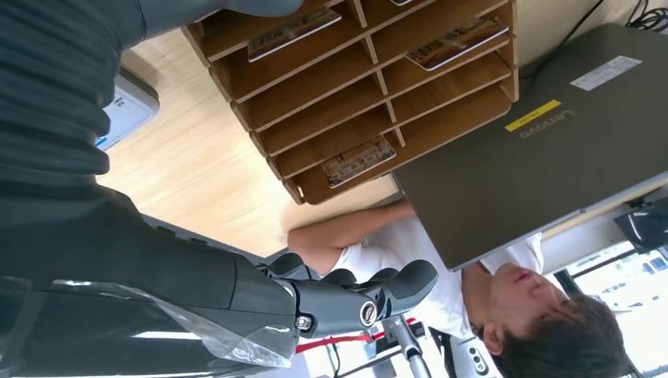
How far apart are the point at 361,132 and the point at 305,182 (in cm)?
6.9

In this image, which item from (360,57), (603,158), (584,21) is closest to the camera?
(360,57)

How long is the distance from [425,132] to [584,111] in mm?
224

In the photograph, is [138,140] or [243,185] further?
[243,185]

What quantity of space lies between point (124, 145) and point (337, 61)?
24.8 centimetres

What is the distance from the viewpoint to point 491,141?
416mm

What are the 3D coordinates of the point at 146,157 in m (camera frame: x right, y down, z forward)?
(-0.208, -0.040, 0.377)

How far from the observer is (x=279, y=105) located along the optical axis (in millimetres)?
250

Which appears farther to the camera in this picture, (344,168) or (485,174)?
(485,174)

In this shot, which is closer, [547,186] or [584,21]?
[547,186]

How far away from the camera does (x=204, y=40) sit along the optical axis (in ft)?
0.72

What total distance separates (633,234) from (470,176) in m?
3.15

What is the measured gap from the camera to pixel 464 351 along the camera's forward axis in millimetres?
1795

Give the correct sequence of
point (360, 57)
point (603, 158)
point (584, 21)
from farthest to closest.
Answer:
point (584, 21) → point (603, 158) → point (360, 57)

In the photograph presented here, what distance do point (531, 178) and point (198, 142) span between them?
14.36 inches

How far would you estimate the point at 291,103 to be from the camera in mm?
248

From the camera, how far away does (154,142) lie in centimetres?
36.3

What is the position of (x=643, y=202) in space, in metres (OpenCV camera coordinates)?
(2.507, 0.082, 2.718)

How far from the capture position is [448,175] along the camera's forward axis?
410 millimetres

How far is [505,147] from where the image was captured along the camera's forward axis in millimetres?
399

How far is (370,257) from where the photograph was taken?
703 mm

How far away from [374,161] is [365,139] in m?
0.03

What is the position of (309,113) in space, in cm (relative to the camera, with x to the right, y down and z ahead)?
(-1.9, -6.2, 26.7)
